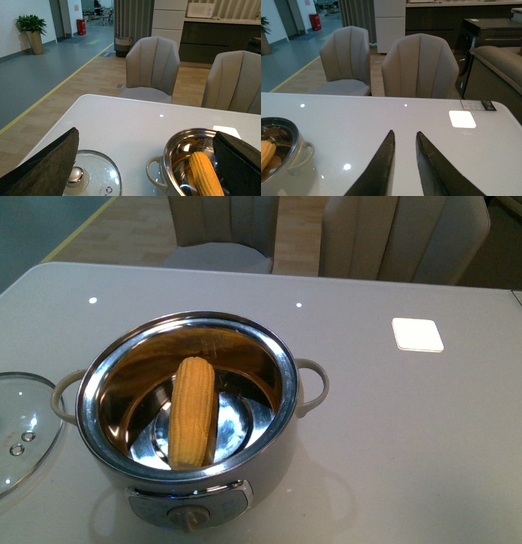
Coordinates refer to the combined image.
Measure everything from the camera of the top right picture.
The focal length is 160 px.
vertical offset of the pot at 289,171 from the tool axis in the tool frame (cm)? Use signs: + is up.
-22.5

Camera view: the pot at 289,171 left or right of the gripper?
left

